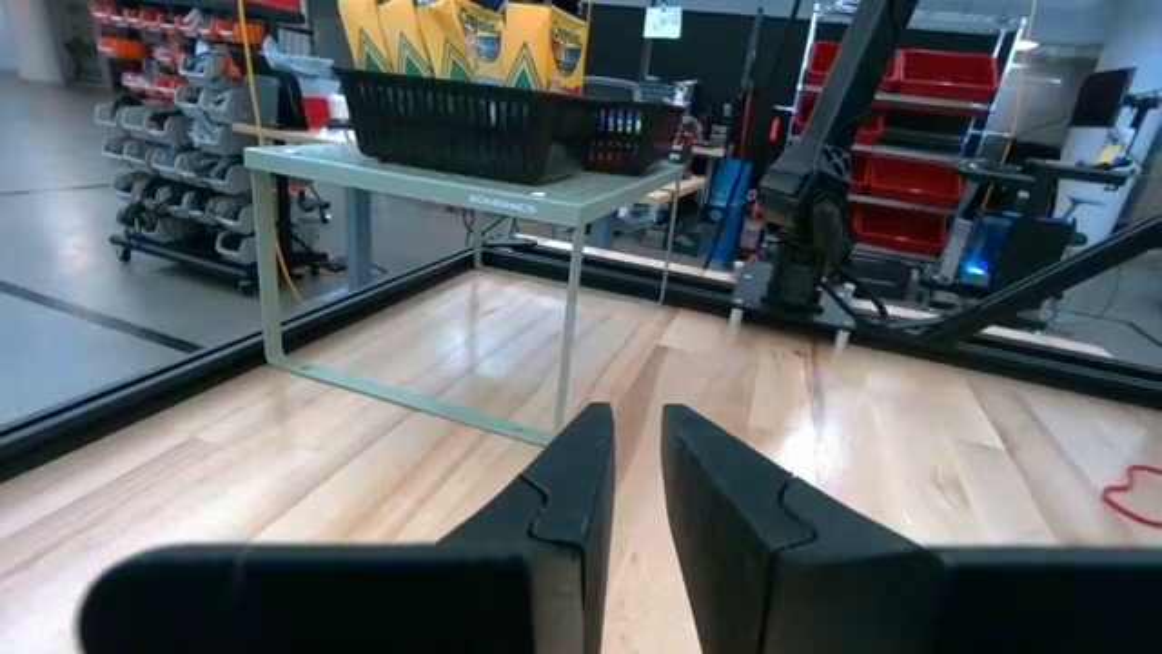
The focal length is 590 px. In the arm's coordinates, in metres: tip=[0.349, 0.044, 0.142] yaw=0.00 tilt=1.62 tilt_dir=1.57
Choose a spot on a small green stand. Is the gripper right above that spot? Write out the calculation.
Small green stand: pixel (416, 180)
Spot straight below the gripper: below the picture
Error right in the picture ≈ -0.112 m
Error up in the picture ≈ 0.253 m
Picture right, in the arm's axes = (cos(yaw), sin(yaw)) = (cos(0.00), sin(0.00)) = (1.000, 0.000)
Picture up, in the arm's axes = (-sin(yaw), cos(yaw)) = (0.000, 1.000)
Move = error right · picture right + error up · picture up = -0.112 · (1.000, 0.000) + 0.253 · (0.000, 1.000) = (-0.112, 0.253) m
New position = tip + move = (0.349, 0.044) + (-0.112, 0.253) = (0.237, 0.297) m
Distance to move = √((-0.112)² + 0.253²) = 0.277 m
Lined up (within 0.02 m)? 0.277 ≥ 0.02, so no
